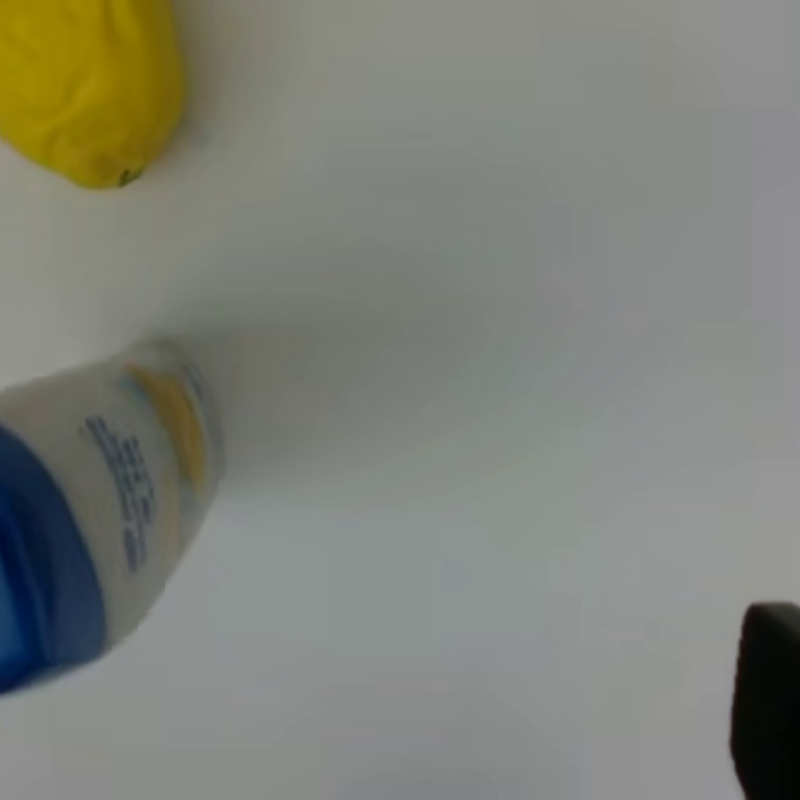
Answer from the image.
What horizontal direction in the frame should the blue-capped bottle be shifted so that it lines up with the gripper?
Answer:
right
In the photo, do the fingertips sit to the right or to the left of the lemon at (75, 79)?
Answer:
right
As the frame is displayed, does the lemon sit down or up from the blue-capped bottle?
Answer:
up
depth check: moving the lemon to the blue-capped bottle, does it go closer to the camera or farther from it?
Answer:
closer
